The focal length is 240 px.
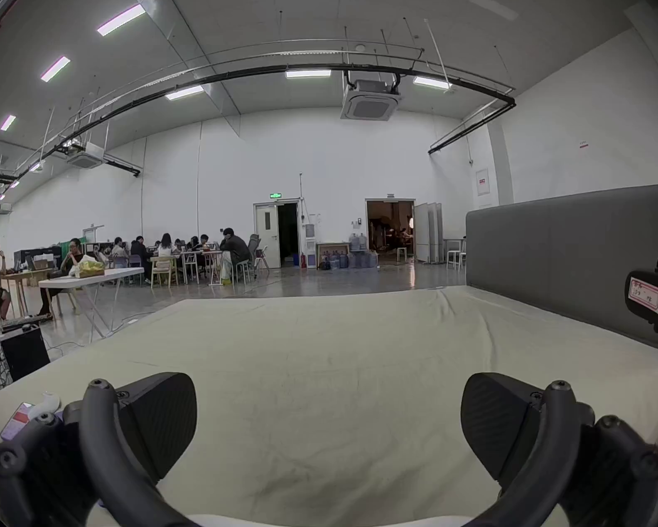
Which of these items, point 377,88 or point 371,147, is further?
point 371,147

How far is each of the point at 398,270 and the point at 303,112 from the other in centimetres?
593.2

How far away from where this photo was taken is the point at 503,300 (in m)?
1.05

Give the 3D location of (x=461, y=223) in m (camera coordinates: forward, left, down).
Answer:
(7.551, -4.727, -1.389)

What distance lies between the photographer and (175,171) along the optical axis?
6699mm

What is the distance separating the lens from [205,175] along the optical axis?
6819 mm

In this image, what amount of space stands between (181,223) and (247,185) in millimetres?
2632

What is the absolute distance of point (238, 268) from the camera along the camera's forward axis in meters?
5.15

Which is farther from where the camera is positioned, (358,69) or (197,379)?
(358,69)

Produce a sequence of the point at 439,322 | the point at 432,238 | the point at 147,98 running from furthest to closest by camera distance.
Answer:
the point at 432,238 > the point at 147,98 > the point at 439,322

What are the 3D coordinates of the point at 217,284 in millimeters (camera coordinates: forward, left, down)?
(4870, 2458, 469)

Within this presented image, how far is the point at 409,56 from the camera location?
12.820ft

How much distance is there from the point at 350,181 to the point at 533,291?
272.29 inches

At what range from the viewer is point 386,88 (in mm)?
3387

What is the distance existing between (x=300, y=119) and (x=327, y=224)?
369.2cm

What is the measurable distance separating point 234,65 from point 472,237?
6.23m

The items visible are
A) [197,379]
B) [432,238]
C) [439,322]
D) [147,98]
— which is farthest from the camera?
[432,238]

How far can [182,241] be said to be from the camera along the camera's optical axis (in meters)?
6.18

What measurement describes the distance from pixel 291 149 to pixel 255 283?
4.55 meters

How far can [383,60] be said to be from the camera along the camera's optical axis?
4175 millimetres

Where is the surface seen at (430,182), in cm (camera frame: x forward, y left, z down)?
(738.1, -350.6, -277.6)

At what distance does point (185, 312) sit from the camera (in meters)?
1.15

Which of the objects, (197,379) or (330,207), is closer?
(197,379)
